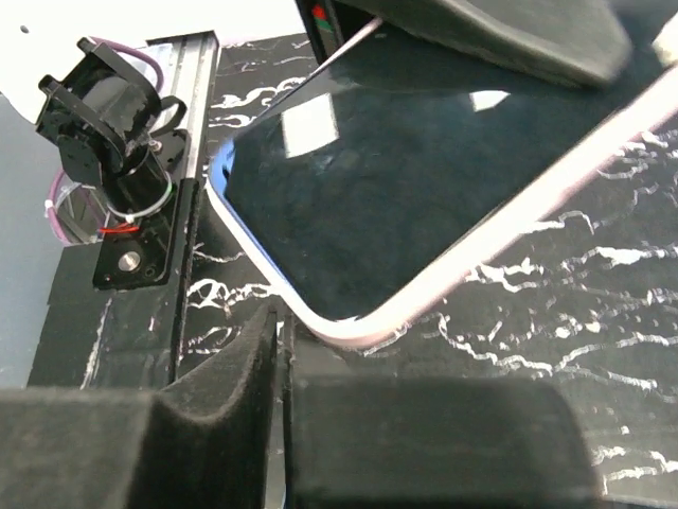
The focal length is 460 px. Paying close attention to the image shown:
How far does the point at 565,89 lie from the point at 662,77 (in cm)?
2.0

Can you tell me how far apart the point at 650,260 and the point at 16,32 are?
1.597 feet

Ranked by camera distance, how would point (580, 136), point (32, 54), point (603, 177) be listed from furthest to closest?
point (603, 177)
point (32, 54)
point (580, 136)

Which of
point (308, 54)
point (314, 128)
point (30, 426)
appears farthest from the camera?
point (308, 54)

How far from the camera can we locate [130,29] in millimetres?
590

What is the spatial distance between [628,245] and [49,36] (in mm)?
460

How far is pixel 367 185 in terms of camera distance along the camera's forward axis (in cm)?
12.1

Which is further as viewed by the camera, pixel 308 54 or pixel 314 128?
pixel 308 54

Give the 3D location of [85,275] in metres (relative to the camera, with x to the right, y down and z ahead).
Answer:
(-0.232, 0.019, 0.402)

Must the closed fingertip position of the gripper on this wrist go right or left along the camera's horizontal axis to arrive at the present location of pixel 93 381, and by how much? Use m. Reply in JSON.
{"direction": "left", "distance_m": 0.173}

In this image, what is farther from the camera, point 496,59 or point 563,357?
point 563,357

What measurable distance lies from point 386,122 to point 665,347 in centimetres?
29.9

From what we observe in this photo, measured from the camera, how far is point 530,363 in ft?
1.055

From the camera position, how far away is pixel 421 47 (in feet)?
0.432

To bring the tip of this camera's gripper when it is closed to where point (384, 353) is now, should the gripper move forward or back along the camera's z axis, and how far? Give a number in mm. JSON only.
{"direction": "forward", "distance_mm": 187}

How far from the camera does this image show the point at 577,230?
1.242 feet

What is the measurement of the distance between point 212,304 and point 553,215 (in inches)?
11.38

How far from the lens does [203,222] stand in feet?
1.388

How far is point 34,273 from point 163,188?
0.482 feet

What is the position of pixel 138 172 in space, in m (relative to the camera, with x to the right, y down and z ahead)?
(-0.175, -0.072, 0.388)

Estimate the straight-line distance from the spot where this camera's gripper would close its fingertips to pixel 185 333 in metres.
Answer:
0.241

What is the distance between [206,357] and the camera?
0.306 feet

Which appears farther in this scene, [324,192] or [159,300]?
[159,300]

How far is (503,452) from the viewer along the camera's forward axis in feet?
0.104

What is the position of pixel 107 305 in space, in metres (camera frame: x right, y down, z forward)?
(-0.200, 0.044, 0.380)

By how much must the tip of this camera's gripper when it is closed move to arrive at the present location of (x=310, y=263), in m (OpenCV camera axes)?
(0.012, -0.017, -0.029)

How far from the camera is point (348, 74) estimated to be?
0.444 feet
